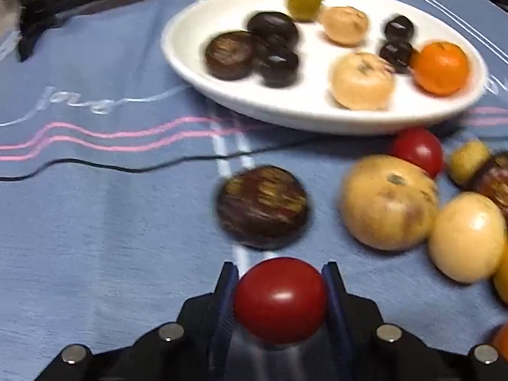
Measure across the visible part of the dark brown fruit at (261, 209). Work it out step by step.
True size ≈ 4.0 cm
Opposite edges: (219, 221), (307, 196)
Size in the image = √((307 - 219)² + (221 - 196)²) = 91 px
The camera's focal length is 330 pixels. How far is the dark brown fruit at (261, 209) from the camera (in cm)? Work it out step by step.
Depth = focal length × true size / size in the image = 330 × 4.0 / 91 = 14.5 cm
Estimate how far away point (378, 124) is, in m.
0.156
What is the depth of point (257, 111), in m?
0.166
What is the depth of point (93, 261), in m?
0.132
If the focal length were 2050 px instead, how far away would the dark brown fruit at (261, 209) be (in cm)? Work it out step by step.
Depth = focal length × true size / size in the image = 2050 × 4.0 / 91 = 90.1 cm
